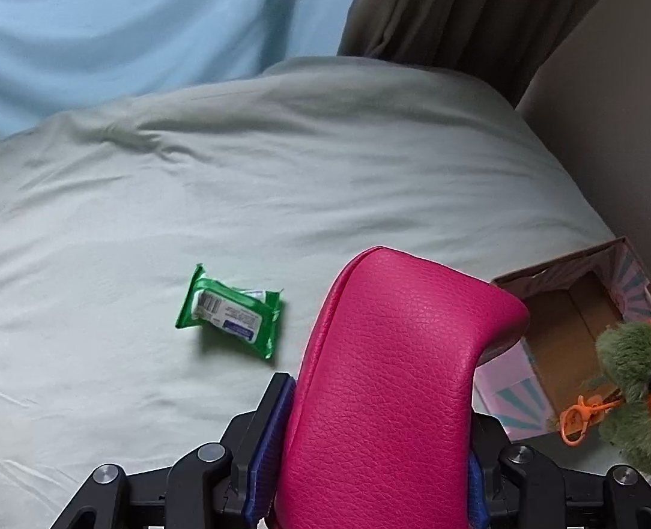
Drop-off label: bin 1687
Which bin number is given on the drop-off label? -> Bin 1687
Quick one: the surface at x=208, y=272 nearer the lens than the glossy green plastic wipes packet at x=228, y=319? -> no
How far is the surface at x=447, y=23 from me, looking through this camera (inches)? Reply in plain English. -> Estimated at 28.1 in.
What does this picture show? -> A gripper holds a bright pink, leathery item above a bed with a pale sheet, with a green packet and an open box nearby.
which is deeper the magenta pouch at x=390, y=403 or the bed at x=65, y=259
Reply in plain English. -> The bed, I'd say.
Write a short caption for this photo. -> A gripper holding a pink leathery item over a bed.
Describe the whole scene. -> A black gripper with blue pads is holding a pink item with a grained, leather-like surface over a pale sheet. A shiny green packet lies on the sheet to the left, and an open box sits on the right beside something fuzzy and green with an orange piece. Light blue and dark fabric hang at the back.
